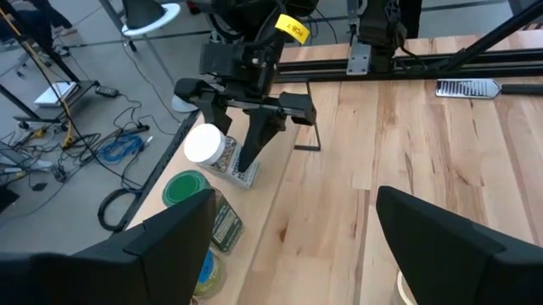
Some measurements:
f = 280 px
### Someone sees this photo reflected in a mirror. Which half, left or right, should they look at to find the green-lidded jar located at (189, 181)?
Right.

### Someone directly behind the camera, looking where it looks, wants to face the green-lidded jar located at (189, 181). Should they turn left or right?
Left.

